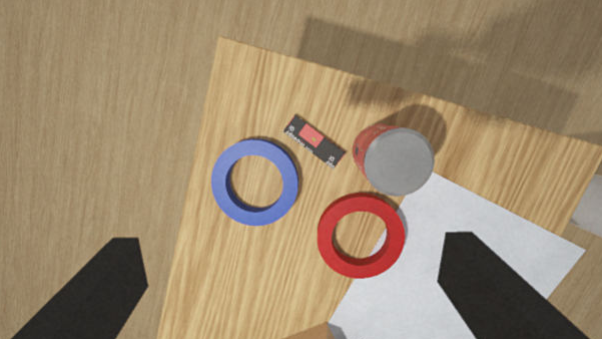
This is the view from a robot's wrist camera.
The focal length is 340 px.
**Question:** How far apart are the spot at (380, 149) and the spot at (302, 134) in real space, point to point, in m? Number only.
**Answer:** 0.136

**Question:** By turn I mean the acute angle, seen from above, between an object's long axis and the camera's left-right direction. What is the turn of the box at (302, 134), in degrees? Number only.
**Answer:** 37

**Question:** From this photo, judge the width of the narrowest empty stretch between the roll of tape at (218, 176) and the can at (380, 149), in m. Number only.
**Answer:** 0.075

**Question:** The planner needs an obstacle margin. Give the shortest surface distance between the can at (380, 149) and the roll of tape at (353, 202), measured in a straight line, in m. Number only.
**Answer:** 0.026

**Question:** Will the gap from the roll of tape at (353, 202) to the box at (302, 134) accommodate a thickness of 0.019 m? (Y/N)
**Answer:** Y

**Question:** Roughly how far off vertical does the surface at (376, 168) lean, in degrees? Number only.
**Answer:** 90

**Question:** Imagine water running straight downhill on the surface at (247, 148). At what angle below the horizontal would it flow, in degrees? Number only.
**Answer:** 0

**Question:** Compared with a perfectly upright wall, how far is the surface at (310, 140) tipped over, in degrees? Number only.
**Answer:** 90

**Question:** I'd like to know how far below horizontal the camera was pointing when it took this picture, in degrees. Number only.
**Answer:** 80

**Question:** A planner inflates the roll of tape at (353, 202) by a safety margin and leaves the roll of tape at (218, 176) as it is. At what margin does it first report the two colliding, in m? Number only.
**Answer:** 0.043

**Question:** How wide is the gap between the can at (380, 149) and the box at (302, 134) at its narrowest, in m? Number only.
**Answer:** 0.008

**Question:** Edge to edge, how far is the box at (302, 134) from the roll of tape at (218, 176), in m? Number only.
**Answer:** 0.019

